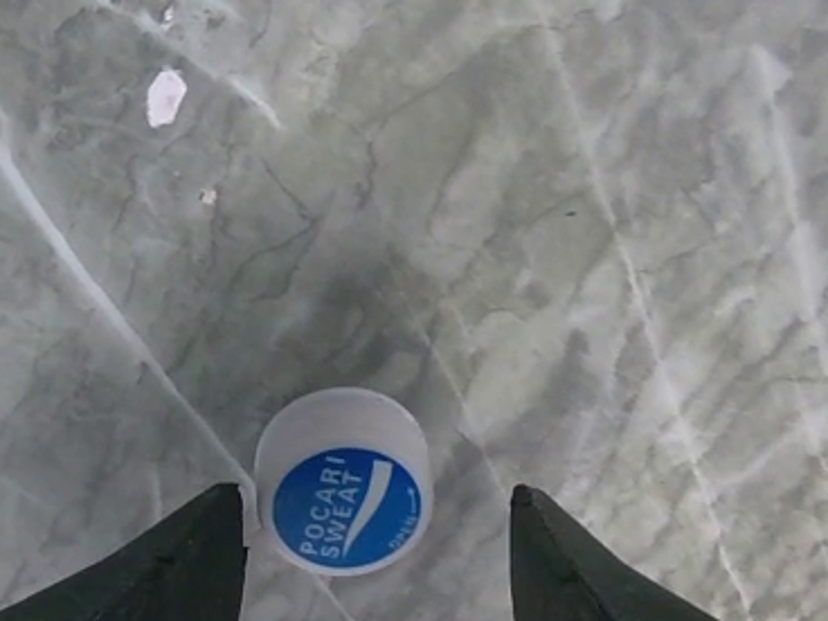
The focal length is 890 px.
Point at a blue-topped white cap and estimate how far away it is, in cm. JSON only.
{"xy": [343, 480], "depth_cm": 13.3}
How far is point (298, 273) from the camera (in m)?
0.141
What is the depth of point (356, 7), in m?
0.123
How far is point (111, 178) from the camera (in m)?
0.131
